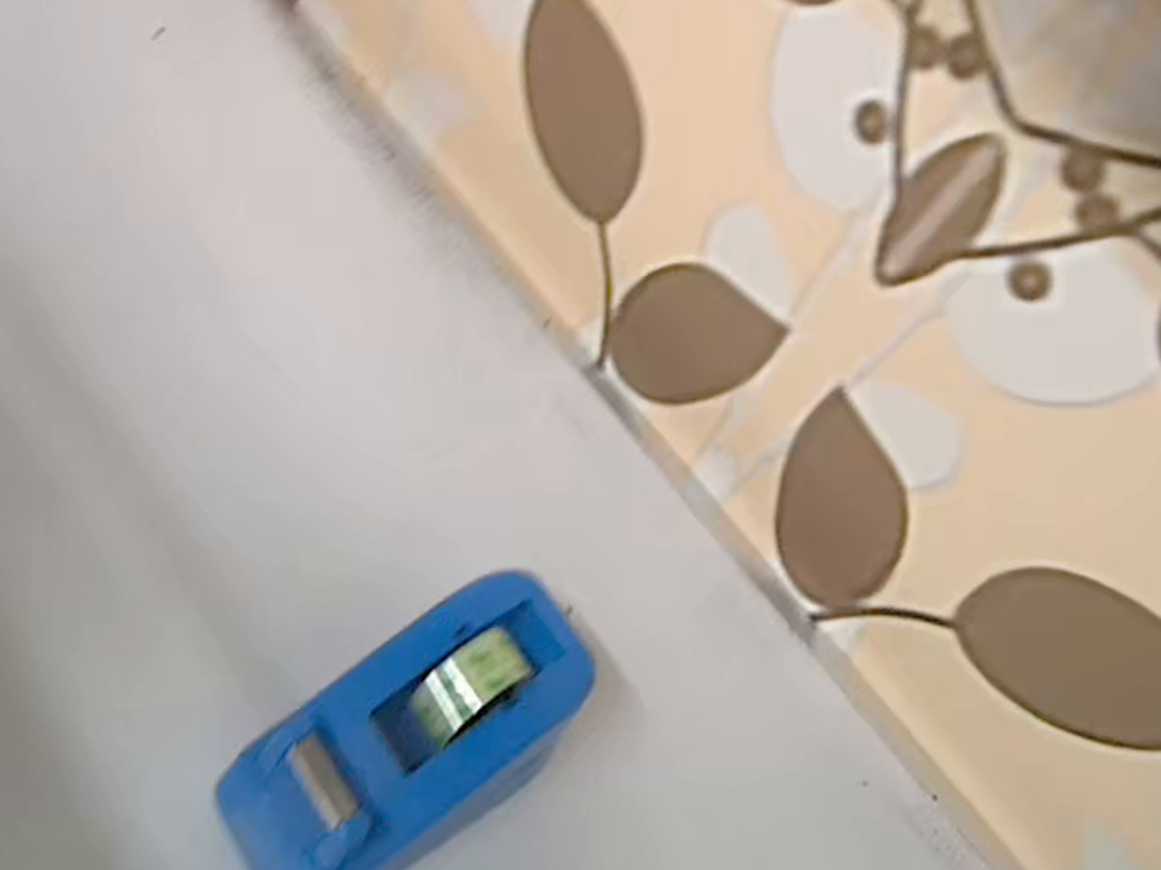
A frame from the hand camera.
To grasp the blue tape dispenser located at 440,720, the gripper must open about 6 cm.
